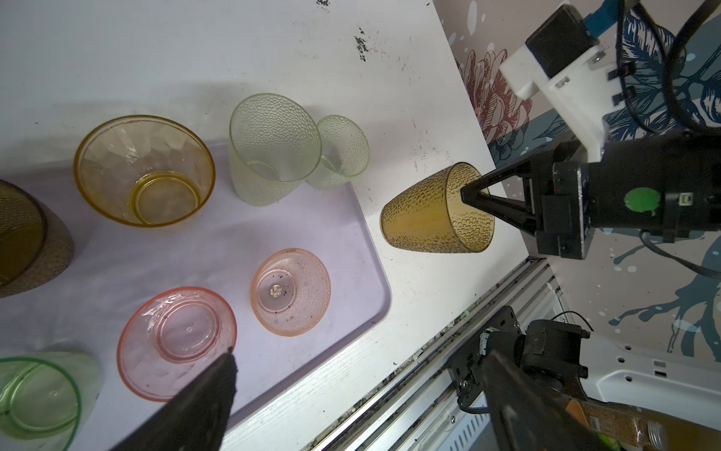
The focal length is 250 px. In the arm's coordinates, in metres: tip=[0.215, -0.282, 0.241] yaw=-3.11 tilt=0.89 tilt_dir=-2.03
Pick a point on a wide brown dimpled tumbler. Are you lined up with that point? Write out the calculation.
Wide brown dimpled tumbler: at (429, 221)
Going straight down, the gripper lands at: (254, 324)
Error right in the image ≈ 0.110 m
Error up in the image ≈ 0.084 m
Image right, in the arm's axes = (cos(yaw), sin(yaw)) = (cos(-3.11), sin(-3.11)) = (-1.000, -0.032)
Image up, in the arm's axes = (-sin(yaw), cos(yaw)) = (0.032, -1.000)
Move = error right * image right + error up * image up = 0.110 * (-1.000, -0.032) + 0.084 * (0.032, -1.000) = (-0.107, -0.088) m
New position = tip + move = (0.215, -0.282) + (-0.107, -0.088) = (0.108, -0.370) m
Distance to move = sqrt((-0.107)^2 + (-0.088)^2) = 0.139 m
Lined up (within 0.02 m)? 0.139 >= 0.02, so no
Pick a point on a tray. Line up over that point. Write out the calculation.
Tray: at (208, 251)
Going straight down, the gripper lands at: (254, 324)
Error right in the image ≈ -0.054 m
Error up in the image ≈ 0.072 m
Image right, in the arm's axes = (cos(yaw), sin(yaw)) = (cos(-3.11), sin(-3.11)) = (-1.000, -0.032)
Image up, in the arm's axes = (-sin(yaw), cos(yaw)) = (0.032, -1.000)
Move = error right * image right + error up * image up = -0.054 * (-1.000, -0.032) + 0.072 * (0.032, -1.000) = (0.056, -0.070) m
New position = tip + move = (0.215, -0.282) + (0.056, -0.070) = (0.271, -0.352) m
Distance to move = sqrt(0.056^2 + (-0.070)^2) = 0.090 m
Lined up to begin with (within 0.02 m)? 0.090 >= 0.02, so no
